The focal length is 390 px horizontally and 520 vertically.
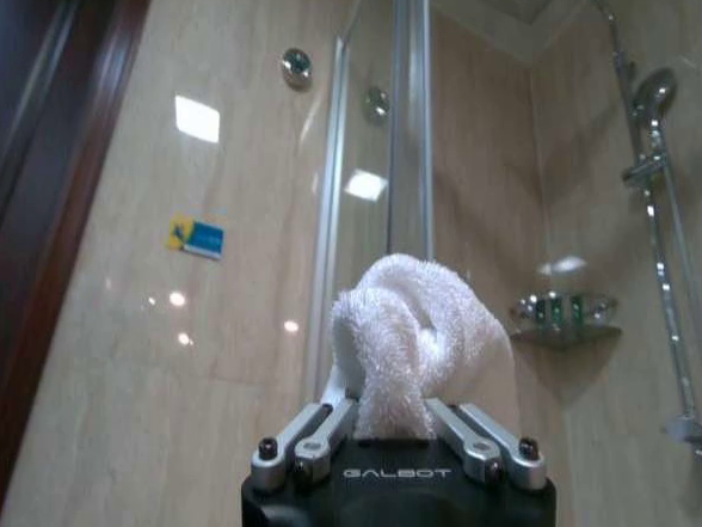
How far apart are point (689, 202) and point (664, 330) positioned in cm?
26.8

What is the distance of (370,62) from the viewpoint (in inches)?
47.28

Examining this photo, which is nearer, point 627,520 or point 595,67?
point 627,520

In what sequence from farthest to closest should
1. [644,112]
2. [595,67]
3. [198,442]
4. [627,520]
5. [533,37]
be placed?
[533,37] > [595,67] > [644,112] > [627,520] > [198,442]

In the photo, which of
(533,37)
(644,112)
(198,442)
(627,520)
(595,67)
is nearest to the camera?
(198,442)

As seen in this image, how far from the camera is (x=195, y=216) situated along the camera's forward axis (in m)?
1.03

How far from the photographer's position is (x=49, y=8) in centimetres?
106.6

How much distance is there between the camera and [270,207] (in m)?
1.10

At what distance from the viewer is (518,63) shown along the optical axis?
64.56 inches

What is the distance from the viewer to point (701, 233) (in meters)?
0.98

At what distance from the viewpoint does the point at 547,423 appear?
3.925 ft

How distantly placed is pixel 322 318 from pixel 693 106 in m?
1.11

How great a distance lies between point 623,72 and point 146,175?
1.47m

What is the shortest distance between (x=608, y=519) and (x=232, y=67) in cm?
147.1

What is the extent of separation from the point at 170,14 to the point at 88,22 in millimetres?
207

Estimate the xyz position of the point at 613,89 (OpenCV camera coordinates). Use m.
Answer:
(0.887, -0.442, 1.277)

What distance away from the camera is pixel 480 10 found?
149.4cm

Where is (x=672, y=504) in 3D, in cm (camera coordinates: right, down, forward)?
(80.4, 45.2, 93.4)

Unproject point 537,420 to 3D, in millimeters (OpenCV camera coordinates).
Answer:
(584, 366, 1184)

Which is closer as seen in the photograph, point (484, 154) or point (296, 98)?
point (296, 98)

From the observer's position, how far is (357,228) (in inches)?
43.00

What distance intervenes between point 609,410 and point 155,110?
1.44 metres

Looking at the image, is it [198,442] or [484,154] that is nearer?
[198,442]
